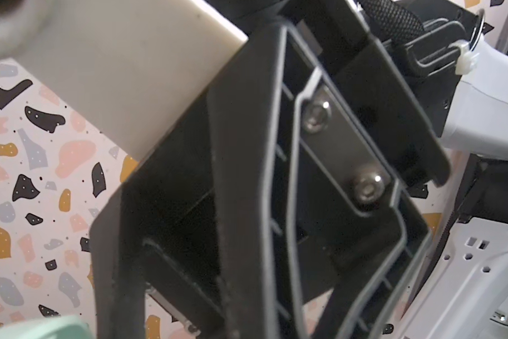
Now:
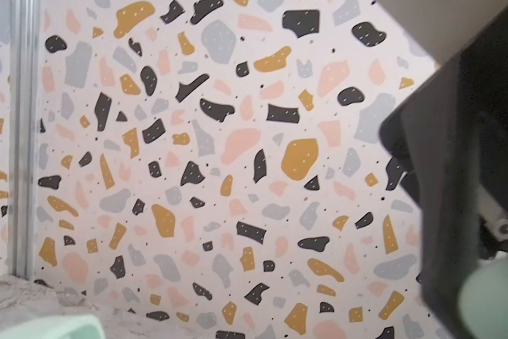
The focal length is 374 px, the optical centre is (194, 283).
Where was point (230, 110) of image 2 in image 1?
[60, 120]
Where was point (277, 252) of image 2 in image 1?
hidden
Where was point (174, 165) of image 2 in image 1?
[2, 178]
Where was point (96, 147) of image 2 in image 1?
out of view
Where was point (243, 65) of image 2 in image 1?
hidden
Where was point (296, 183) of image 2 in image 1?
hidden
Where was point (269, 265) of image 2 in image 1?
hidden
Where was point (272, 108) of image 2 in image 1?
hidden
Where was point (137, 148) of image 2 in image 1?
out of view
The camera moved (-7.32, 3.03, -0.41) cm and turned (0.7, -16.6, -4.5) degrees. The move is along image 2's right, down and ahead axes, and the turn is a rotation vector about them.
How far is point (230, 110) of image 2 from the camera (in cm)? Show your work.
Match in image 1: (60, 120)
Lens distortion: small, but non-square pixels can throw off triangulation
Depth by eye ≈ 61.2 cm
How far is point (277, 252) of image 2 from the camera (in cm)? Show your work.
Match in image 1: hidden, so can't triangulate
Depth by eye ≈ 65.4 cm
